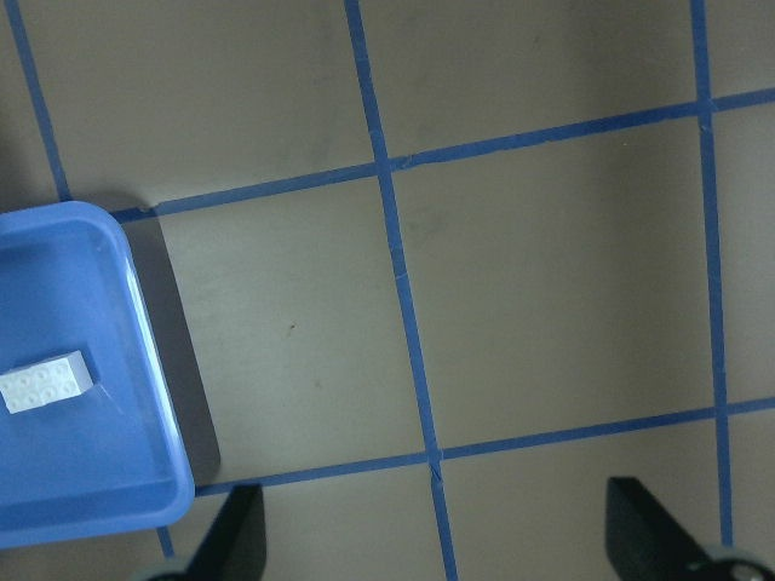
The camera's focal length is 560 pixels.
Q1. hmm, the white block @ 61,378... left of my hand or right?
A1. left

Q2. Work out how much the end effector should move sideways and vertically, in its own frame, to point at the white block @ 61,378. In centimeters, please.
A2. 27.1 to the left / 4.2 down

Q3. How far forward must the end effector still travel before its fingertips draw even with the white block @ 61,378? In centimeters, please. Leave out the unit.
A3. 27.7

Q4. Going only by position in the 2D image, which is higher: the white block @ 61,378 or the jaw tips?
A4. the white block @ 61,378

